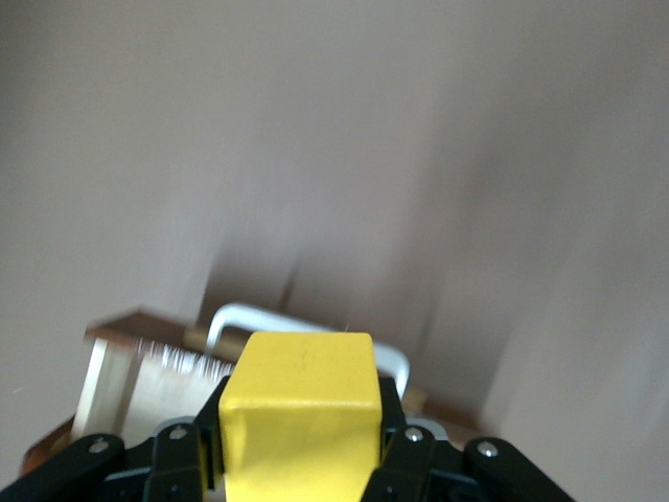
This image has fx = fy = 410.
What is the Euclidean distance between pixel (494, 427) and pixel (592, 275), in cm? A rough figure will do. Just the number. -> 21
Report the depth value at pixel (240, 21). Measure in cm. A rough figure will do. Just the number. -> 45
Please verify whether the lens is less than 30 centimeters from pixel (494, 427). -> No
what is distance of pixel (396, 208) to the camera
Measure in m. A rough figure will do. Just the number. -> 0.46
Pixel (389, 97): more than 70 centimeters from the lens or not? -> No
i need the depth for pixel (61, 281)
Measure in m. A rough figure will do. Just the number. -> 0.49
